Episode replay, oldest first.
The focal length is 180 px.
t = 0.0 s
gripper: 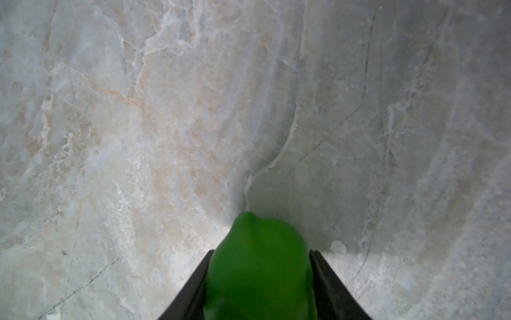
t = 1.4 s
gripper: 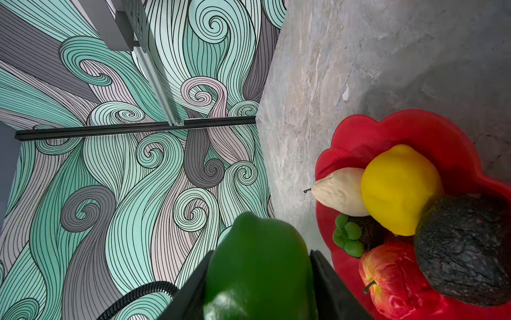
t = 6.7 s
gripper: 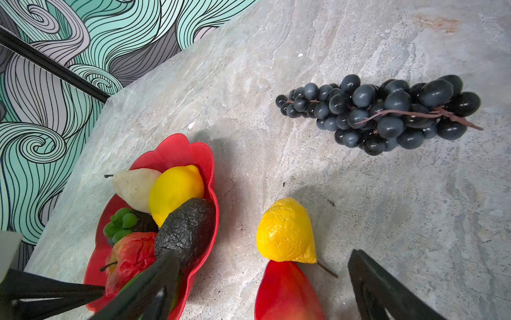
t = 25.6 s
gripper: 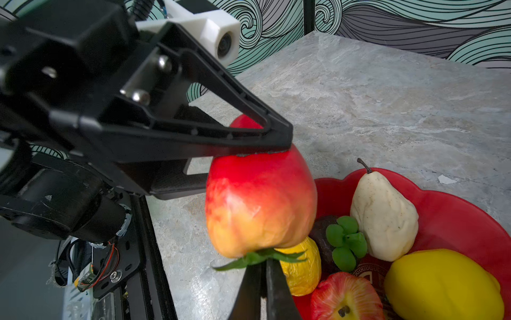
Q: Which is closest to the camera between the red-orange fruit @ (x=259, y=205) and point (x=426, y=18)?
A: The red-orange fruit @ (x=259, y=205).
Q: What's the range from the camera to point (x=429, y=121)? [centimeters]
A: Close to 33.0 centimeters.
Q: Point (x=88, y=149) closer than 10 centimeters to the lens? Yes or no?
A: Yes.
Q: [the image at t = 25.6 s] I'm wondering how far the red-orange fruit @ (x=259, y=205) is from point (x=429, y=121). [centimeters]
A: roughly 40.8 centimeters
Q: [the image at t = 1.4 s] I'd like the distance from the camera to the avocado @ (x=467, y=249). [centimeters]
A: Maybe 12.5 centimeters.
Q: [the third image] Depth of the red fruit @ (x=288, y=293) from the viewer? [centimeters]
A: 14.2 centimeters, roughly.
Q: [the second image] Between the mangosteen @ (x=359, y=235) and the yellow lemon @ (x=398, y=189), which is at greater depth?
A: The mangosteen lies farther out.
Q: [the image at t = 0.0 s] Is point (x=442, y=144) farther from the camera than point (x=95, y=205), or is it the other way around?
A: Looks like point (x=95, y=205).
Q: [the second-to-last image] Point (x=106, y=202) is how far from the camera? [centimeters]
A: It's 42.0 centimeters away.
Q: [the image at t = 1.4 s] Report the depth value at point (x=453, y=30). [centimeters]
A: Roughly 16.2 centimeters from the viewpoint.
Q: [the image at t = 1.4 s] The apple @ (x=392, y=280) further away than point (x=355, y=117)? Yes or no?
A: No.
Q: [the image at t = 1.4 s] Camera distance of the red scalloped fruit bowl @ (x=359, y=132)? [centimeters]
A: It's about 22.7 centimeters away.
